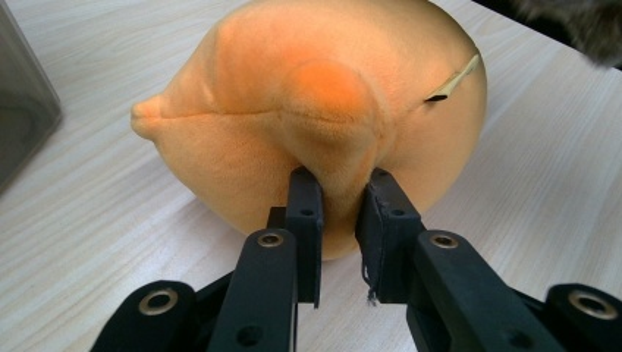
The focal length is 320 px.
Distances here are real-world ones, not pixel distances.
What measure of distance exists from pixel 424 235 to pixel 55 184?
194 mm

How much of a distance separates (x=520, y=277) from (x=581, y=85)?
0.21 m

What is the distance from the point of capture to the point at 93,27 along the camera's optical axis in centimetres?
25.3

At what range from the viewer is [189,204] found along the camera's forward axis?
0.17 meters

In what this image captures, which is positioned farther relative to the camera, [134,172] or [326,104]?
[134,172]

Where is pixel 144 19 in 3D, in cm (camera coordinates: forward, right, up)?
(26.5, -14.0, 13.1)

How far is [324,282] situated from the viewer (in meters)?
0.16

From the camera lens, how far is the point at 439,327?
0.211 ft

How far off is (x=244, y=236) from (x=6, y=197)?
127 mm

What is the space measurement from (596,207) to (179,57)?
0.30m

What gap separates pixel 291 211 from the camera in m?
0.08

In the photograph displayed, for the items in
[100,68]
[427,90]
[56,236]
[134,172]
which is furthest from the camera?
[100,68]

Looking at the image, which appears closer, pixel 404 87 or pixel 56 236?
pixel 404 87

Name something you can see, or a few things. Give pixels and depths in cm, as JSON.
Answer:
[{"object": "orange plush toy", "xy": [308, 110], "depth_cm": 7.8}]

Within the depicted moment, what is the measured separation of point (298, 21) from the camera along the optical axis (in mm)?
89

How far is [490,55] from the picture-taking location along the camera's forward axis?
285mm

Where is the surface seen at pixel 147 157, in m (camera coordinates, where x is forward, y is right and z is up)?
(0.188, -0.097, 0.011)

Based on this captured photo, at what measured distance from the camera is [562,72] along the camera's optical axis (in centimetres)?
27.9
